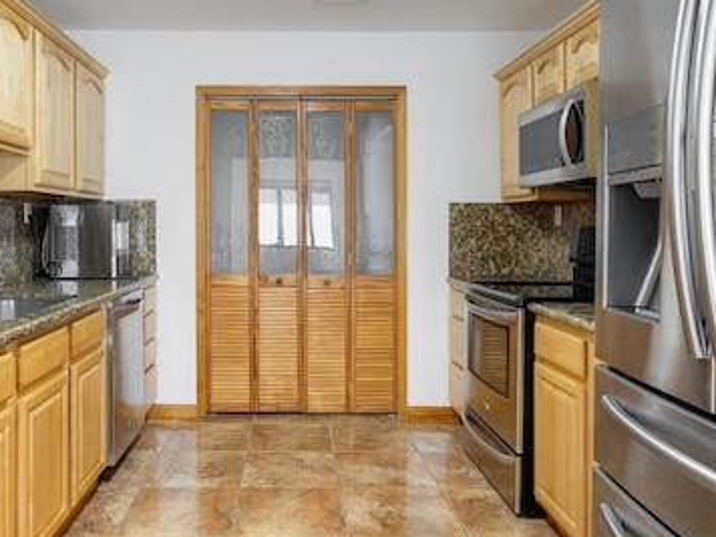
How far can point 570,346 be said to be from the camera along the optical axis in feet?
7.81

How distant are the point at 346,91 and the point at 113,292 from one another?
1.97m

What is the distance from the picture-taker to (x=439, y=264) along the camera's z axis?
4082 mm

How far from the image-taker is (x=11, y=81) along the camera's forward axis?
2.46 m

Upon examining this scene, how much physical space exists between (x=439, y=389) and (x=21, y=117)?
290 cm

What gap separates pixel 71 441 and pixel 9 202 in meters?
1.54

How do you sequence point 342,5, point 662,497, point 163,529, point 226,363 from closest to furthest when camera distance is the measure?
point 662,497 < point 163,529 < point 342,5 < point 226,363

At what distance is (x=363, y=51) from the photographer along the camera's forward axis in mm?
3948

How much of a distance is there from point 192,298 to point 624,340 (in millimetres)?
3052

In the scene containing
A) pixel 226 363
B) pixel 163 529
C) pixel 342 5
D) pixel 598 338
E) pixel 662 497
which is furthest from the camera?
pixel 226 363

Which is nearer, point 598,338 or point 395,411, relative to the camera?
point 598,338

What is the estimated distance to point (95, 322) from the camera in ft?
8.62

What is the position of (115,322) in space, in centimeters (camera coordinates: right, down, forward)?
(-118, 26, 293)

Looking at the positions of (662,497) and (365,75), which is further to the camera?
(365,75)

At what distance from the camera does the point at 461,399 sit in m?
3.69

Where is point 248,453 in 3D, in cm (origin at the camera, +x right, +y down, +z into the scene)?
(-60, 99, 338)

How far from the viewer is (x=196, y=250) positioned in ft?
12.9

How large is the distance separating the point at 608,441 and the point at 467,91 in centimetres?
297

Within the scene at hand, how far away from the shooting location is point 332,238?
4.06m

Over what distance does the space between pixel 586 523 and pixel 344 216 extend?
230cm

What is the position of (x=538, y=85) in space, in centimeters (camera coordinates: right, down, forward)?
(93, -97, 333)

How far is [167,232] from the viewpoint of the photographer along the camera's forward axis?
3.88 m

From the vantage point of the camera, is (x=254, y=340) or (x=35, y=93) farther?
(x=254, y=340)
